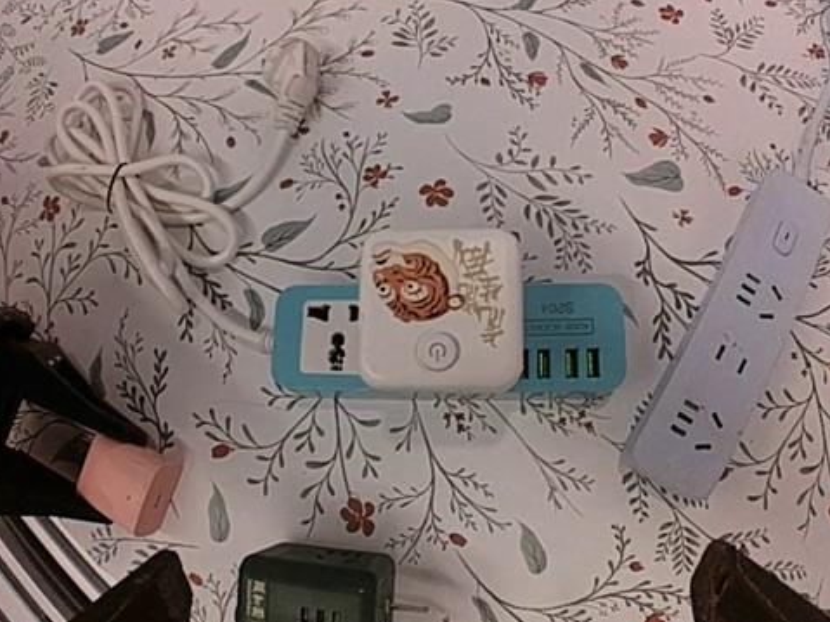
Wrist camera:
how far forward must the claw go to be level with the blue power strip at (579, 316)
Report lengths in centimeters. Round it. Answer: It's 16 cm.
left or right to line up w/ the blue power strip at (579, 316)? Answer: The blue power strip at (579, 316)? right.
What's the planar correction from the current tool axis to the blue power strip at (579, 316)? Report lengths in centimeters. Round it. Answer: It's 6 cm right and 3 cm down in the gripper's frame.
